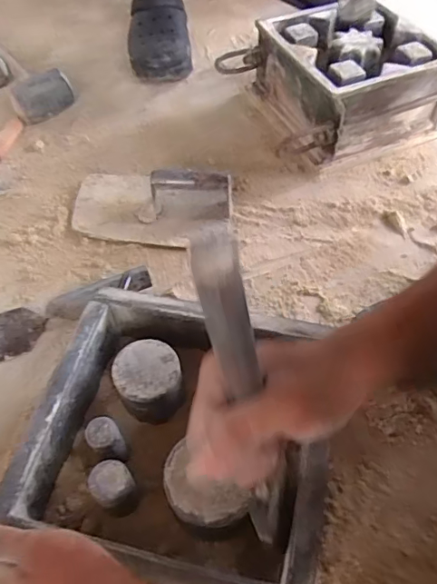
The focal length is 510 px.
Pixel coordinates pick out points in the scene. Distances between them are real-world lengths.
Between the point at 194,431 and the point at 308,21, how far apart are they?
76.2 centimetres

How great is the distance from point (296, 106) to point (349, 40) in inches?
4.89

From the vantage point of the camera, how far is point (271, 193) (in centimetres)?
75.0

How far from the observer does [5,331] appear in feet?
2.01

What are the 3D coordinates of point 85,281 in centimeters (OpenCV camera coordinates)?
(-17.0, -1.4, 65.3)

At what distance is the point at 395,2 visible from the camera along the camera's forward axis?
1.16 m

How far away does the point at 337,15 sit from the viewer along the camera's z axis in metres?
0.82

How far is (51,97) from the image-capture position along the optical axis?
0.85 m

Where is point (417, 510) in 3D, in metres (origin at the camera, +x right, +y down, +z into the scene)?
(0.196, 0.216, 0.501)

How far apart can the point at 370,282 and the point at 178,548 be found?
0.40 m

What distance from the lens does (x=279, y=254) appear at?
67.8 cm

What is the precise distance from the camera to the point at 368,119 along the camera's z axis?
753mm

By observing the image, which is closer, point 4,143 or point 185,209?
point 185,209

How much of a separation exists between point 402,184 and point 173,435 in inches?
20.65

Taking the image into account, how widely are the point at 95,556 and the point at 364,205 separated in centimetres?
58.2

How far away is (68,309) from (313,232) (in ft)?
1.12

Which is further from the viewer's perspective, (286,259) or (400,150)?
(400,150)

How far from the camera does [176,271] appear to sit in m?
0.67

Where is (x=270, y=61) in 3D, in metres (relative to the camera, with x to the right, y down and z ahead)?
(0.084, -0.373, 0.821)

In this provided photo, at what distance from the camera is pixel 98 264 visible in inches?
26.36

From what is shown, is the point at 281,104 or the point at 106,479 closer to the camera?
the point at 106,479

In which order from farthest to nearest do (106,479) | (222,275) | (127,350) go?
(127,350) → (106,479) → (222,275)

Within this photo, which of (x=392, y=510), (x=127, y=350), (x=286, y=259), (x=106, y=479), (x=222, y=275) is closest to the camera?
(x=222, y=275)
